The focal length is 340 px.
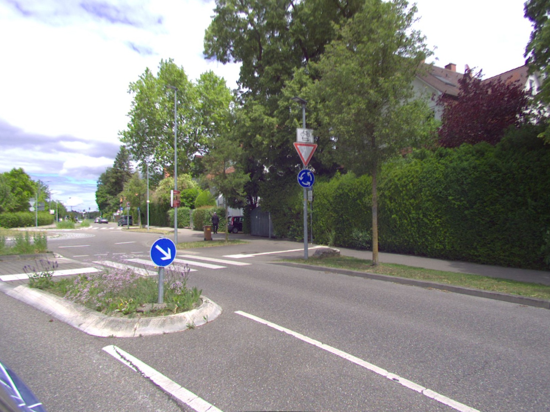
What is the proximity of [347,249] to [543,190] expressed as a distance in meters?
7.84

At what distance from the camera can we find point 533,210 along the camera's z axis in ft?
30.2

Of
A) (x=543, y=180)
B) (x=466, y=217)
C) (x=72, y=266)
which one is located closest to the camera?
(x=543, y=180)

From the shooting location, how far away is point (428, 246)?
12.2 metres

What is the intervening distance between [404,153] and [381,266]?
3.14m

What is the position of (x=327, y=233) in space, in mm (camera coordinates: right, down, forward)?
(2616, 1363, 17124)

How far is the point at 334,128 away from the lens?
31.2 ft

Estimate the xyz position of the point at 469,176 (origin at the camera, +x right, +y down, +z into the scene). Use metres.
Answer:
(6.22, -0.92, 10.90)

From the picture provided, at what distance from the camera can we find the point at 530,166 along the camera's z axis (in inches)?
373

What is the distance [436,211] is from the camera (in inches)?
467

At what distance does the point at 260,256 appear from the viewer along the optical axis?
12976 mm

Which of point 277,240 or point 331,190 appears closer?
point 331,190

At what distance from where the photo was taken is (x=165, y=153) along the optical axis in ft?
152

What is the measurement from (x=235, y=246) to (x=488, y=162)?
1153cm

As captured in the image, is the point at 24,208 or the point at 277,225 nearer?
the point at 277,225

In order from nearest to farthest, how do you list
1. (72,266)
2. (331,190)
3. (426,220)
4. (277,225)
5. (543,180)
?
1. (543,180)
2. (72,266)
3. (426,220)
4. (331,190)
5. (277,225)

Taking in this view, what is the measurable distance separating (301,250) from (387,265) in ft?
18.4

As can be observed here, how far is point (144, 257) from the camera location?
503 inches

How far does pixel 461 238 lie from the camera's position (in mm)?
11091

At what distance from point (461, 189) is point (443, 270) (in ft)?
9.91

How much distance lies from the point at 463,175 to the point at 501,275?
11.8ft

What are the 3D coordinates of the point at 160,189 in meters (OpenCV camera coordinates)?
(-14.84, -2.13, 44.77)

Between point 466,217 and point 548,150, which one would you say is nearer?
point 548,150
